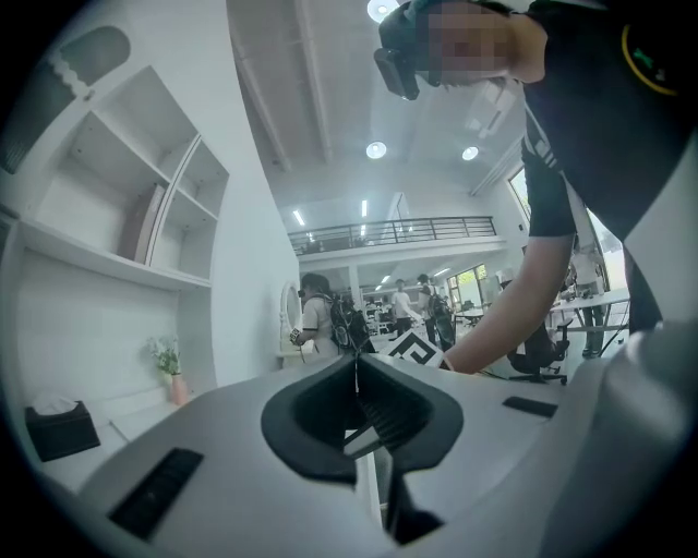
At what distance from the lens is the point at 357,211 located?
19.327 ft

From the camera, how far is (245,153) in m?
1.22

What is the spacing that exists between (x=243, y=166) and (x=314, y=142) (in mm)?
4729

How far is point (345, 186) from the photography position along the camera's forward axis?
5493 mm

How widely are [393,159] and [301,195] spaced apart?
3.63m

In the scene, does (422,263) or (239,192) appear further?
(422,263)

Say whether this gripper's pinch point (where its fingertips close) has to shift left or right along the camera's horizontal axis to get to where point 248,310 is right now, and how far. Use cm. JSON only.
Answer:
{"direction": "left", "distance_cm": 80.1}

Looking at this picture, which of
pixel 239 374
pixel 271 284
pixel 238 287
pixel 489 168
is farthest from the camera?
pixel 489 168

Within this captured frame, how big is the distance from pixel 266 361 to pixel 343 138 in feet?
20.21

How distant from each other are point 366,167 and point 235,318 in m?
6.19

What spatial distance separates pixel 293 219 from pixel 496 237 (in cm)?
770.5

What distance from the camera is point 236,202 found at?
1.09m

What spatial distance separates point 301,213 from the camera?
5743 mm

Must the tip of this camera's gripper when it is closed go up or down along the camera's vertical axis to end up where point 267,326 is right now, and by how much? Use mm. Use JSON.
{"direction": "down", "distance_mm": 441}

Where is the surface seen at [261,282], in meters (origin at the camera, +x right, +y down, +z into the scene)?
(-0.847, 0.073, 1.427)

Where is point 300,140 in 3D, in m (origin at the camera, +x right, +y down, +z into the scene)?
(-1.671, -4.409, 4.352)

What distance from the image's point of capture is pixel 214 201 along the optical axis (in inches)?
26.52

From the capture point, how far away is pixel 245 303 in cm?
111.4

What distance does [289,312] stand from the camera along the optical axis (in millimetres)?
2183

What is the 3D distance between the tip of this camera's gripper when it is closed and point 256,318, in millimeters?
1436

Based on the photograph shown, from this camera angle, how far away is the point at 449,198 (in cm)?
559.9

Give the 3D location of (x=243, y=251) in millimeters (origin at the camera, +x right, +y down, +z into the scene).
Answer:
(-858, -190, 1167)

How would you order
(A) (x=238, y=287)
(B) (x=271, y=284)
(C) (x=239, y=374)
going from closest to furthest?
(C) (x=239, y=374)
(A) (x=238, y=287)
(B) (x=271, y=284)

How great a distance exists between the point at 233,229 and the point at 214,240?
1.704 feet

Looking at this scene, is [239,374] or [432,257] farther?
[432,257]

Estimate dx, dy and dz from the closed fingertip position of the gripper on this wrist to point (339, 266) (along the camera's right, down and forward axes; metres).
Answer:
(-0.377, -0.318, 4.895)

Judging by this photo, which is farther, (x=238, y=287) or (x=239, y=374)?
(x=238, y=287)
